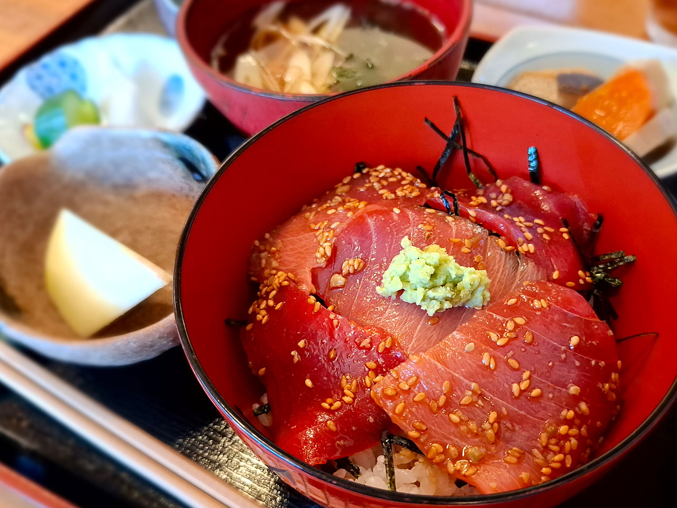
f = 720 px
I'm curious how wide the raw tuna slice located at (512, 389) is. I need it in millimetres. Write numbers in words.
Answer: Forty-three millimetres.
Report the depth value at the raw tuna slice located at (512, 389). I need it in millimetres. Write numbers in words.
Answer: One hundred seventy millimetres.
In this image, which is closer: the green wasabi located at (433, 280) or the green pickled vegetable located at (63, 116)?
Answer: The green wasabi.
So how long's the green wasabi located at (433, 280)? I need it in millimetres. Write numbers in words.
Answer: Twenty-six millimetres.
